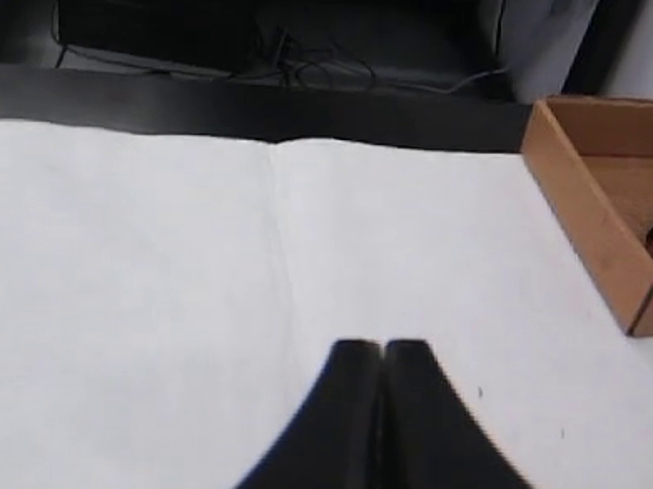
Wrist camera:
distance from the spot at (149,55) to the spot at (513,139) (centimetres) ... 149
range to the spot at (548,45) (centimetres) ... 172
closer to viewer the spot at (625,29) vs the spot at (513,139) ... spot at (513,139)
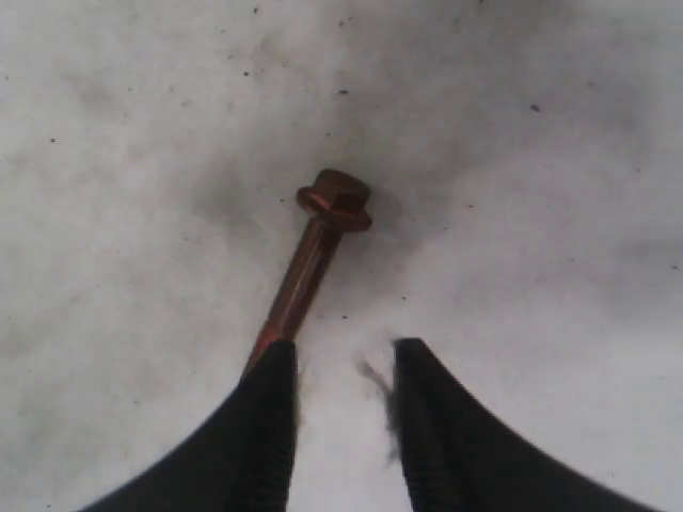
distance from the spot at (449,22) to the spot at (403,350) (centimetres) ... 8
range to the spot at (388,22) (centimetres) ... 13
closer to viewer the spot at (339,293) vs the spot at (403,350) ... spot at (403,350)
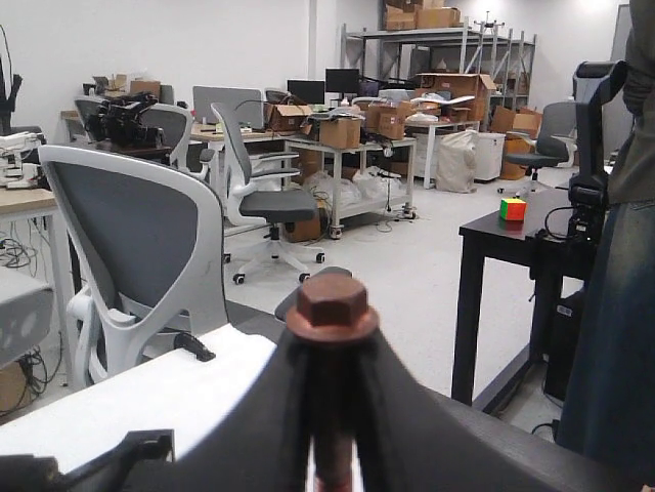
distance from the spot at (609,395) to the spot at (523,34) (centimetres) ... 616
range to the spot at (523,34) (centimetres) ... 626
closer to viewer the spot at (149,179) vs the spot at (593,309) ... spot at (149,179)
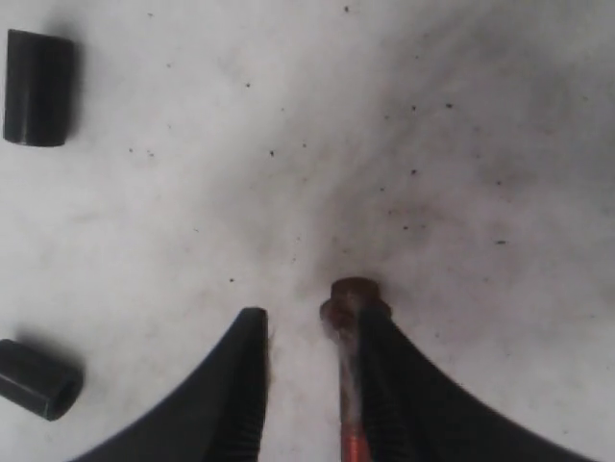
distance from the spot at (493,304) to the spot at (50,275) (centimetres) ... 16
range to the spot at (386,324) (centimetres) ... 10
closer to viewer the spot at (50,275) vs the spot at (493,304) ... spot at (493,304)
